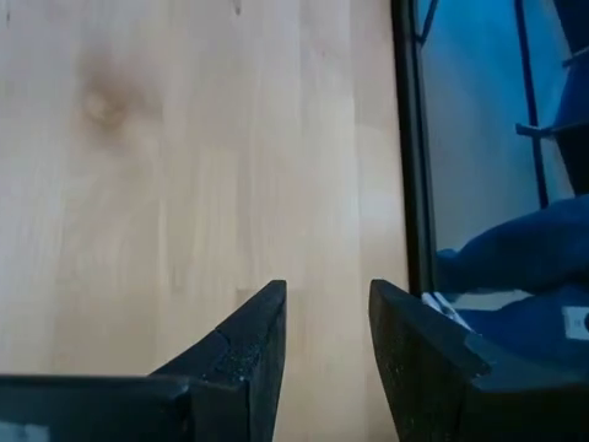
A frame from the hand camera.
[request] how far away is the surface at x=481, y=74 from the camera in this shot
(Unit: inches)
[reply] 72.7 in.
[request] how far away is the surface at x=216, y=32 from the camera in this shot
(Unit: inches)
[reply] 10.3 in.
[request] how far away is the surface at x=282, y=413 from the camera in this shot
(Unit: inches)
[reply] 9.4 in.
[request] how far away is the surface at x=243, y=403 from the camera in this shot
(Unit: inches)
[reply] 2.2 in.
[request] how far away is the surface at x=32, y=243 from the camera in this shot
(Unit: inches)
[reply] 7.5 in.
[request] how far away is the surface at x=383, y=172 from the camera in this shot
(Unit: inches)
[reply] 12.4 in.
